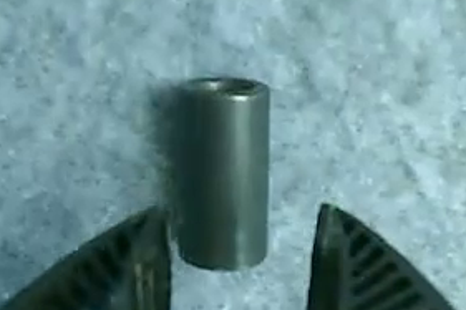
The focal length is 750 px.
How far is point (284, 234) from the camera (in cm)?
15.5
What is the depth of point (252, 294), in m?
0.157
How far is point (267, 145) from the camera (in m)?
0.141
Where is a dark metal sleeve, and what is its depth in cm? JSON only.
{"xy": [223, 111], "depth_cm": 13.5}
